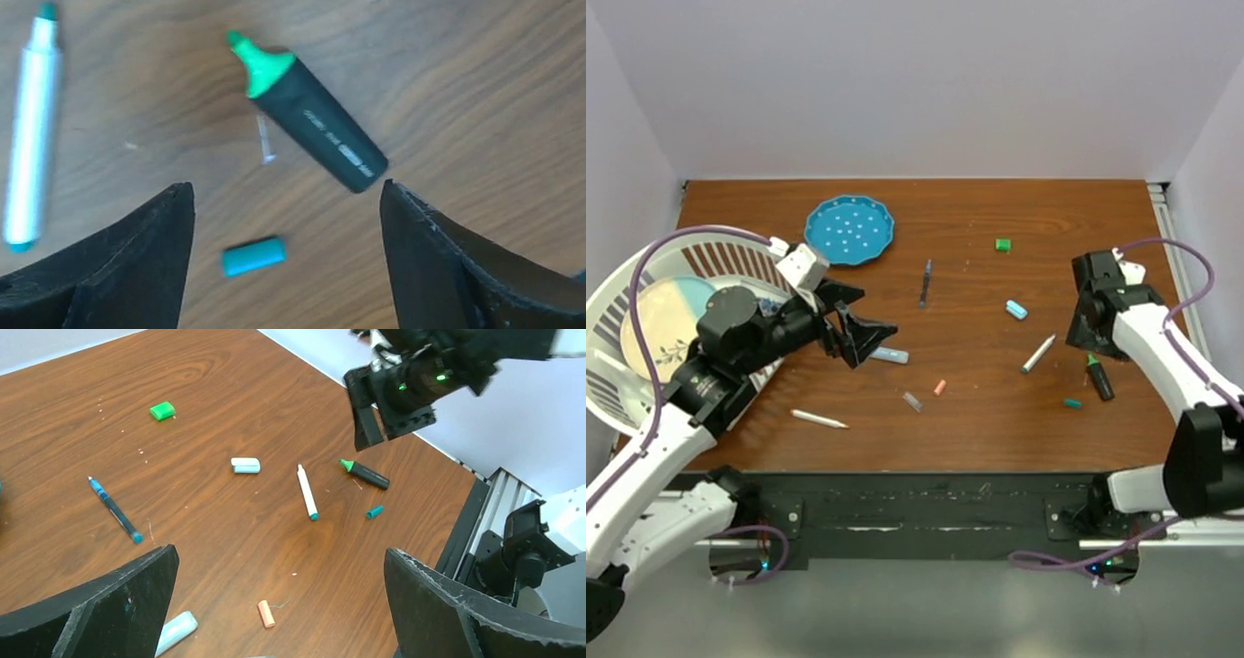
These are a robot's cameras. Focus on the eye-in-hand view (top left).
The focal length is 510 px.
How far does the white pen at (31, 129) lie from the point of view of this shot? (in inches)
Roughly 8.3in.

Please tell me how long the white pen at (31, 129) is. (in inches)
Roughly 4.4in.

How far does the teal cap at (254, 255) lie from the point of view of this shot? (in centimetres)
Roughly 24.9cm.

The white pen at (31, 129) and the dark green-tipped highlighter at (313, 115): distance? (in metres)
Roughly 0.119m.

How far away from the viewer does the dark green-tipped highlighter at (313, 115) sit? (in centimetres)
Roughly 22.4cm.

